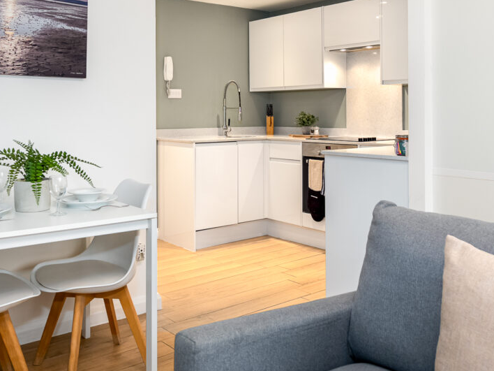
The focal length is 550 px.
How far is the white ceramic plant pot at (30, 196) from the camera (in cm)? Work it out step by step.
Opposite edges: (13, 195), (51, 195)
True size ≈ 17.8 cm
Size in the image = 51 - 13 = 38 px
Distance from the camera = focal length · true size / size in the image = 550 · 17.8 / 38 = 257.6 cm
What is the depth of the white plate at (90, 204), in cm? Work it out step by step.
Opposite edges: (59, 203), (114, 201)
True size ≈ 26.8 cm
Size in the image = √((114 - 59)² + (203 - 201)²) = 55 px
Distance from the camera = focal length · true size / size in the image = 550 · 26.8 / 55 = 268.0 cm
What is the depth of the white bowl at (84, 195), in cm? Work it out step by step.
Opposite edges: (68, 195), (105, 192)
True size ≈ 18.5 cm
Size in the image = √((105 - 68)² + (195 - 192)²) = 37 px
Distance from the camera = focal length · true size / size in the image = 550 · 18.5 / 37 = 275.0 cm
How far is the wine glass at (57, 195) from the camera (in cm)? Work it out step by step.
Opposite edges: (58, 172), (58, 215)
True size ≈ 20.3 cm
Size in the image = 215 - 172 = 43 px
Distance from the camera = focal length · true size / size in the image = 550 · 20.3 / 43 = 259.7 cm
